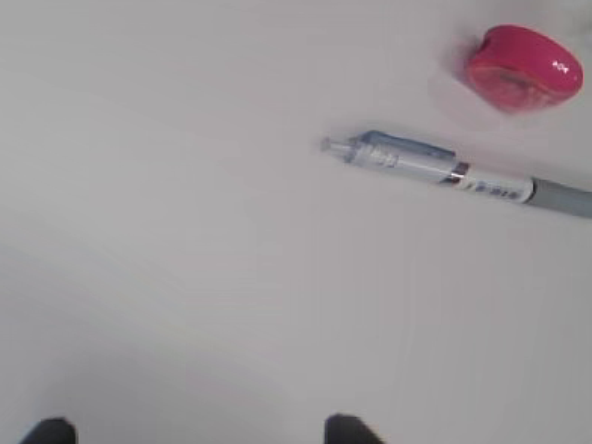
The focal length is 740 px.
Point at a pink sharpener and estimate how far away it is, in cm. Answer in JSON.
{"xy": [520, 70], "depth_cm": 29.2}
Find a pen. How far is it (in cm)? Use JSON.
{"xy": [375, 150], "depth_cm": 30.4}
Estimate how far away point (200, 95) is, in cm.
29.6
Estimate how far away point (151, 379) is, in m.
0.303
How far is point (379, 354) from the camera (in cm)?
32.3
